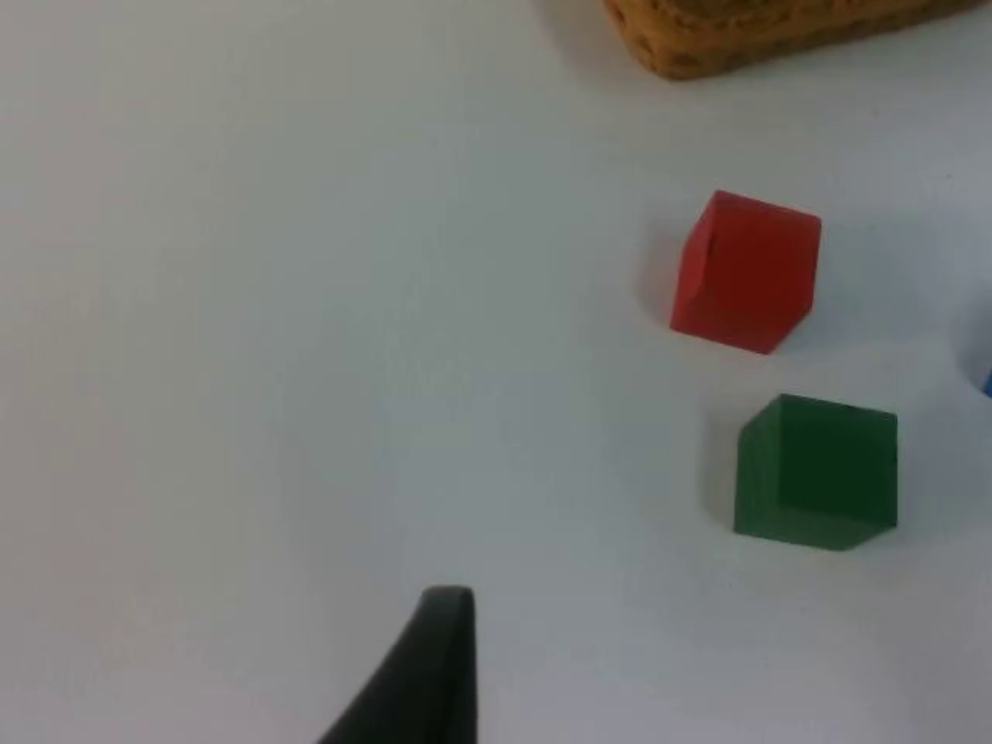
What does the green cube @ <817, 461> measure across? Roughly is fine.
about 64 mm

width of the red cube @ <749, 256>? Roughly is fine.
about 62 mm

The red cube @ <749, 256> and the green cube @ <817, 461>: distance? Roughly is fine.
about 93 mm

